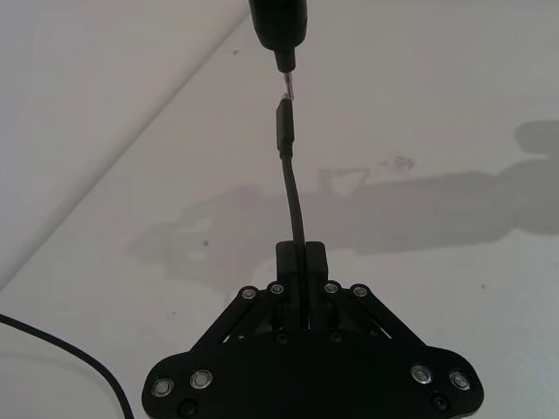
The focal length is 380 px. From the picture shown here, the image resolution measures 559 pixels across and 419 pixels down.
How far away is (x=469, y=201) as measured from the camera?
0.30 m

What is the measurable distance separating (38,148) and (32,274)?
13.7cm

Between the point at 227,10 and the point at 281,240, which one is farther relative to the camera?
the point at 227,10

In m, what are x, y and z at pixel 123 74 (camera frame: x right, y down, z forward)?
(-0.190, -0.165, 0.464)

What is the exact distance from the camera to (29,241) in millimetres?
428

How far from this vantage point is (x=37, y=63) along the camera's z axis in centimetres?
38.4

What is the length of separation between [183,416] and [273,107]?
0.38m

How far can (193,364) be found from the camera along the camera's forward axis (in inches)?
4.19

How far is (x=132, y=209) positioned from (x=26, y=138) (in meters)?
0.13

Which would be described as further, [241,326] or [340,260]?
[340,260]

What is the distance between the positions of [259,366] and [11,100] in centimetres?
41.0

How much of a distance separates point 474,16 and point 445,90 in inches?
5.10

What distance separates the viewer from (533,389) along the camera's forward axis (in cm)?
22.2

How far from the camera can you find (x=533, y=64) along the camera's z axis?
354 millimetres

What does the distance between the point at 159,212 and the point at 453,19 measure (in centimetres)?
39.2

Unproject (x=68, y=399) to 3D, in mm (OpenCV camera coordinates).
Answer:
(-175, 158, 319)

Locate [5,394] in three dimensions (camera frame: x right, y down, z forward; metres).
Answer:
(-0.241, 0.162, 0.339)

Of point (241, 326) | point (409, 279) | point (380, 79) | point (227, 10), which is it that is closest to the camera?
point (241, 326)

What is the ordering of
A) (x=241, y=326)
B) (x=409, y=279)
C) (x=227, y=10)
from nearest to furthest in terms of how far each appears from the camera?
(x=241, y=326)
(x=409, y=279)
(x=227, y=10)

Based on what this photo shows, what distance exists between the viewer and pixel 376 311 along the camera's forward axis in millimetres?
139

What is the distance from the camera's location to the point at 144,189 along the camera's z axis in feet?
1.38

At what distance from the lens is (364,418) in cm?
9.1

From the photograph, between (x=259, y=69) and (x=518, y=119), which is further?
(x=259, y=69)
